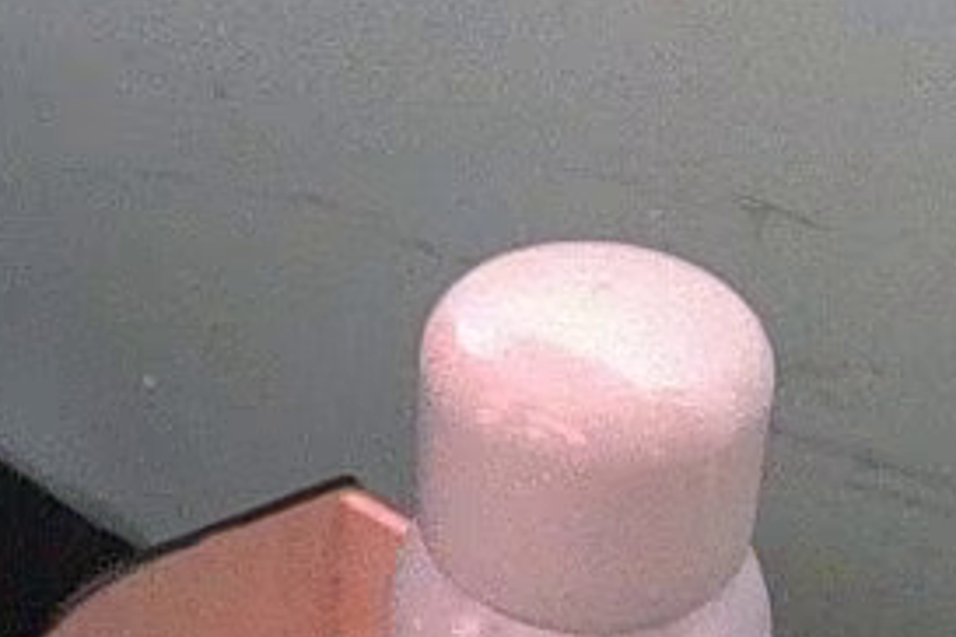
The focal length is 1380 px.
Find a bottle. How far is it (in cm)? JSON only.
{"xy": [583, 614], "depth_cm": 12.4}
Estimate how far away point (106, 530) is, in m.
0.61
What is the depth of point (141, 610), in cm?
33.7
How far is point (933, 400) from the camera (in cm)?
34.8
